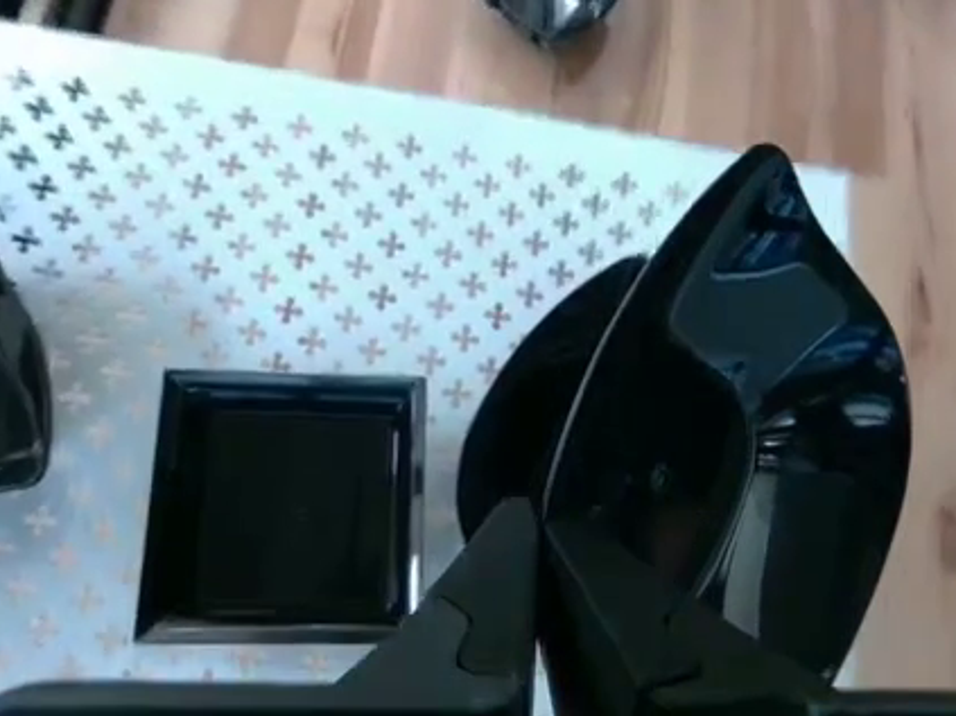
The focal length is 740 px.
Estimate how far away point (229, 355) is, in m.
0.192
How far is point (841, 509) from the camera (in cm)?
14.3
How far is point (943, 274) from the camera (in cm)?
40.3
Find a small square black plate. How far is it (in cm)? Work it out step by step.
Location: (285, 500)
Endpoints: (149, 506), (422, 514)
Apparent size = √((422 − 149)² + (514 − 506)²) = 273 px
True size ≈ 6.2 cm
Depth = focal length × true size / apparent size = 740 × 6.2 / 273 = 16.8 cm
